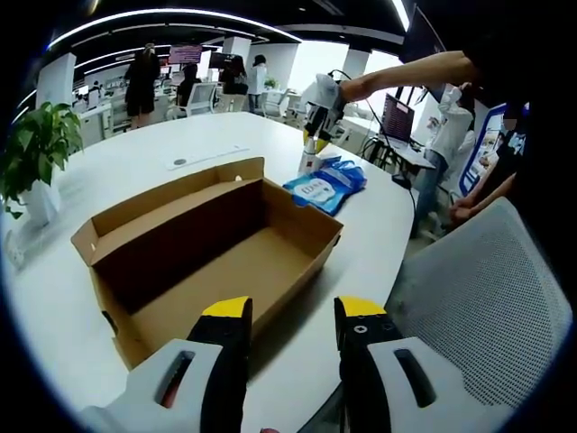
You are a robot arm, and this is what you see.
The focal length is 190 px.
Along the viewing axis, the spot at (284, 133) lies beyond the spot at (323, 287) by 23 inches.
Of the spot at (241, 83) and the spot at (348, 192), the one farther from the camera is the spot at (241, 83).
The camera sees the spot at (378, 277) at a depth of 12 inches.
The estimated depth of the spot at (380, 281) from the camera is 12 inches.
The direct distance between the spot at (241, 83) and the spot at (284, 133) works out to 103 inches.
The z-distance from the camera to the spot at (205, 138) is 25 inches.
